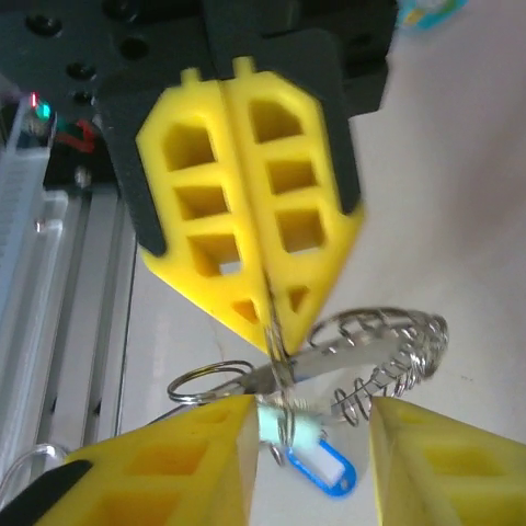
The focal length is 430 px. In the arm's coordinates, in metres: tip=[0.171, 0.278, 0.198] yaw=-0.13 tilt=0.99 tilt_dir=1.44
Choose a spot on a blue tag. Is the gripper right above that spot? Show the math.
Blue tag: at (328, 475)
Where the gripper would land: (311, 474)
Error right in the picture ≈ 0.010 m
Error up in the picture ≈ 0.000 m
Picture right, in the arm's axes = (cos(yaw), sin(yaw)) = (cos(-0.13), sin(-0.13)) = (0.992, -0.130)
Picture up, in the arm's axes = (-sin(yaw), cos(yaw)) = (0.130, 0.992)
Move = error right · picture right + error up · picture up = 0.010 · (0.992, -0.130) + 0.000 · (0.130, 0.992) = (0.010, -0.001) m
Target = tip + move = (0.171, 0.278) + (0.010, -0.001) = (0.181, 0.277) m
Distance to move = √(0.010² + (-0.001)²) = 0.010 m
Lined up (within 0.02 m)? 0.010 < 0.02, so yes
